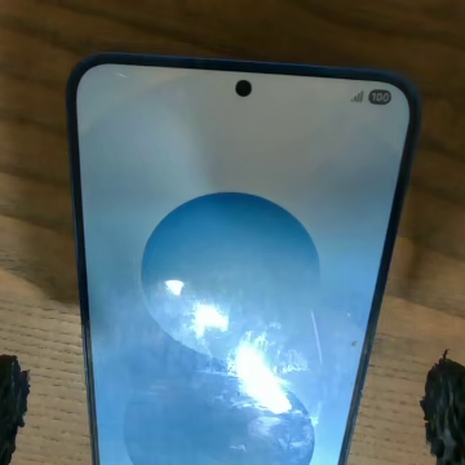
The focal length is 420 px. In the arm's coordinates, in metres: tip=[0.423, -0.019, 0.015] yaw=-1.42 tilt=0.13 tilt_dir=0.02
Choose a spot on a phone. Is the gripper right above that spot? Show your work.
Phone: pixel (239, 260)
Going straight down, the gripper lands at: (224, 341)
Gap right in the picture ~ 0.004 m
Gap up in the picture ~ 0.024 m
Picture right, in the arm's axes = (cos(yaw), sin(yaw)) = (cos(-1.42), sin(-1.42)) = (0.150, -0.989)
Picture up, in the arm's axes = (-sin(yaw), cos(yaw)) = (0.989, 0.150)
Move = gap right * picture right + gap up * picture up = 0.004 * (0.150, -0.989) + 0.024 * (0.989, 0.150) = (0.024, 0.000) m
Target = tip + move = (0.423, -0.019) + (0.024, 0.000) = (0.447, -0.019) m
Length of the move = sqrt(0.024**2 + 0.000**2) = 0.024 m
Lined up (within 0.02 m)? 0.024 >= 0.02, so no
